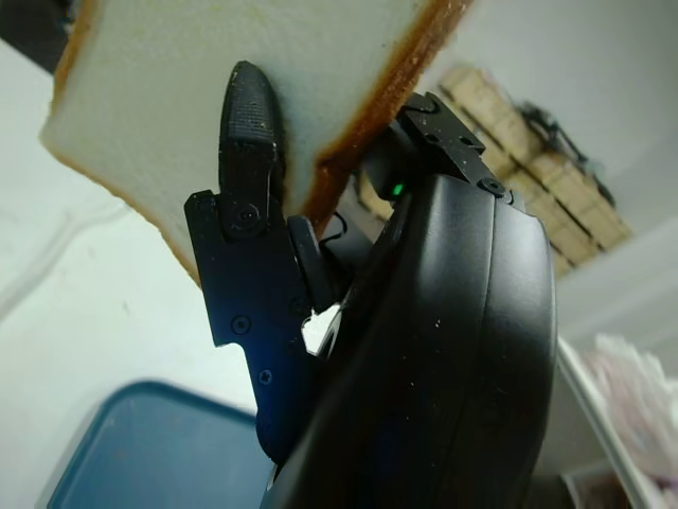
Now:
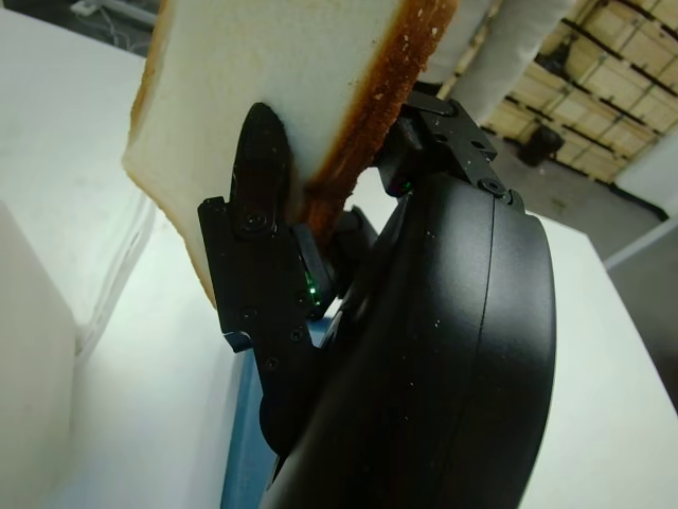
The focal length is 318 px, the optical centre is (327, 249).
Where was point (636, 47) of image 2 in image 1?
[562, 186]
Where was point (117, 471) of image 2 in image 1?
out of view
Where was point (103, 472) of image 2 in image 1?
out of view
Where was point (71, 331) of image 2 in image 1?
out of view
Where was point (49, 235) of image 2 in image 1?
out of view
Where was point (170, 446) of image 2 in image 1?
out of view
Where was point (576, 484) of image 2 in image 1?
out of view
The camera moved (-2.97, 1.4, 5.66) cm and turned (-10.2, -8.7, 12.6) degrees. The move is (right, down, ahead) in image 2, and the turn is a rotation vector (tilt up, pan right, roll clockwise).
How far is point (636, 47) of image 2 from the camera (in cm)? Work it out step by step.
Match in image 1: (562, 186)
Lens distortion: too large to triangulate
Estimated depth ≈ 256.6 cm
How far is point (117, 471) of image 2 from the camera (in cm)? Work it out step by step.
Match in image 1: out of view, so can't triangulate
Estimated depth ≈ 17.3 cm
